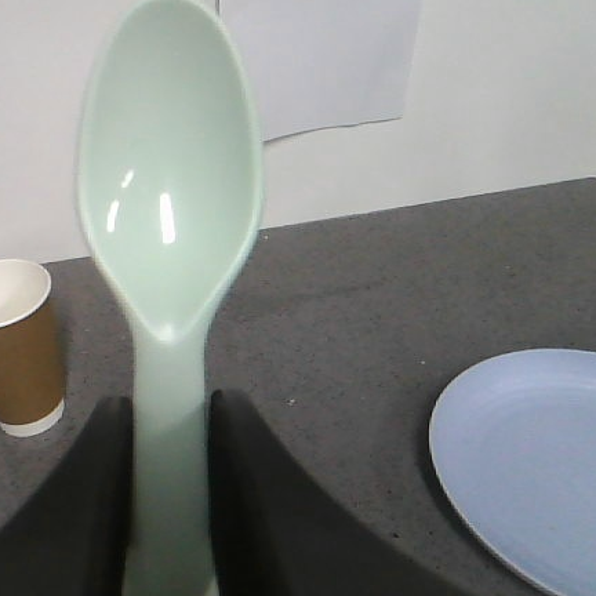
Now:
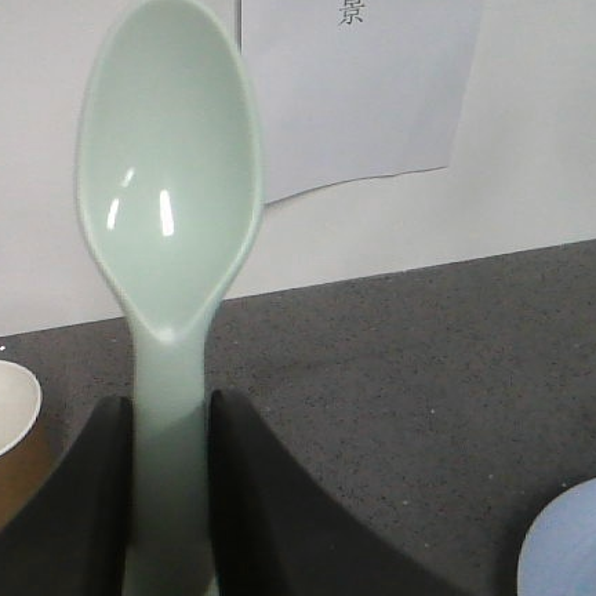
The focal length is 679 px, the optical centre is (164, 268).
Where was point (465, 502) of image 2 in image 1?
[399, 380]
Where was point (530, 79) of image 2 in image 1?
[470, 39]
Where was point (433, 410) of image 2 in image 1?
[380, 316]
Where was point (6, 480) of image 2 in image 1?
[23, 344]
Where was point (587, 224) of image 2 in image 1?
[527, 172]
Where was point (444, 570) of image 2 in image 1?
[377, 426]
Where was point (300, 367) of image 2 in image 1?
[271, 287]
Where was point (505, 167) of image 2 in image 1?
[452, 119]
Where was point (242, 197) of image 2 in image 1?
moved
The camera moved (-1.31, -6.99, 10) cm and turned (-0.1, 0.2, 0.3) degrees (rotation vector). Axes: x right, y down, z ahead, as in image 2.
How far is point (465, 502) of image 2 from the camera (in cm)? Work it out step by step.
Match in image 1: (399, 380)
Lens distortion: small
Corrected for the turn = (399, 380) rotated by (0.1, -0.2, -0.3) degrees = (397, 377)
Parallax in y = 377 - 502 = -125 px
Pixels from centre = 377 - 268 = 109 px
Depth = (focal length * move down - pixels from centre * move ahead) / parallax = (679 * (-6.99) - 109 * 10) / (-125) = (-4746.21 - 1090) / (-125) = -5836.21 / (-125) = 46.7 cm
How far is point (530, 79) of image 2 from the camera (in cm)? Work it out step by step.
Match in image 1: (470, 39)
Lens distortion: small
Corrected for the turn = (470, 39) rotated by (0.1, -0.2, -0.3) degrees = (466, 36)
Parallax in x = 466 - 530 = -64 px
Pixels from centre = 466 - 164 = 302 px
Depth = (focal length * move right - pixels from centre * move ahead) / parallax = (679 * (-1.31) - 302 * 10) / (-64) = (-889.49 - 3020) / (-64) = -3909.49 / (-64) = 61.1 cm
